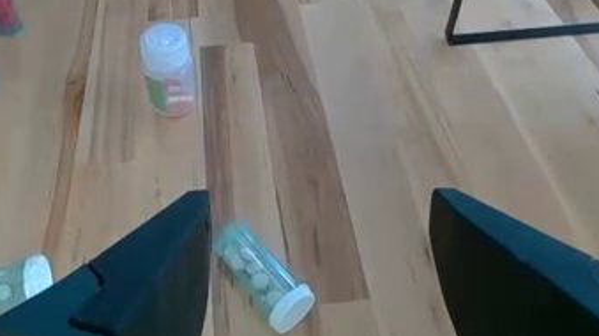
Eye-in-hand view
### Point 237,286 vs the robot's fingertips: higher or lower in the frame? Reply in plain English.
In the frame, point 237,286 appears lower than the robot's fingertips.

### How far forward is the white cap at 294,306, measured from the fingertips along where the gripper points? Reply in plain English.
The along-axis distance from the fingertips to the white cap at 294,306 works out to 0.146 m.

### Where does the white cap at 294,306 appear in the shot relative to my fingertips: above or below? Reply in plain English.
In the shot, the white cap at 294,306 is below the fingertips.

